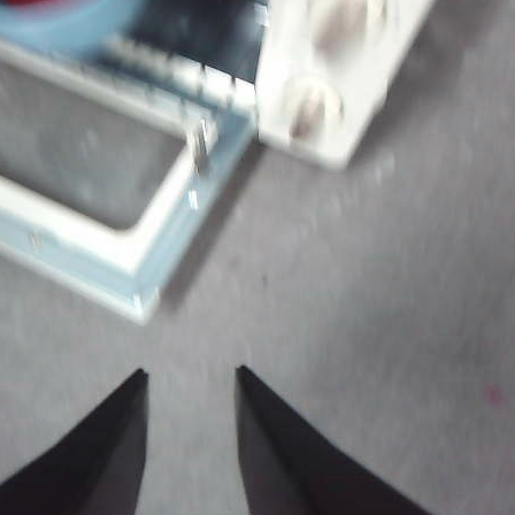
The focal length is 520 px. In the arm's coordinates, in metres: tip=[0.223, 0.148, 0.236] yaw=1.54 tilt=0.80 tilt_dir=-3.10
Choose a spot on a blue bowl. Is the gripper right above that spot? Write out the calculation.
Blue bowl: pixel (71, 25)
Spot straight below the gripper: (212, 452)
Offset right in the picture ≈ -0.071 m
Offset up in the picture ≈ 0.205 m
Picture right, in the arm's axes = (cos(yaw), sin(yaw)) = (cos(1.54), sin(1.54)) = (0.031, 1.000)
Picture up, in the arm's axes = (-sin(yaw), cos(yaw)) = (-1.000, 0.031)
Move = offset right · picture right + offset up · picture up = -0.071 · (0.031, 1.000) + 0.205 · (-1.000, 0.031) = (-0.207, -0.065) m
Goal = tip + move = (0.223, 0.148) + (-0.207, -0.065) = (0.016, 0.083) m
Length of the move = √((-0.207)² + (-0.065)²) = 0.217 m
Lined up (within 0.02 m)? 0.217 ≥ 0.02, so no
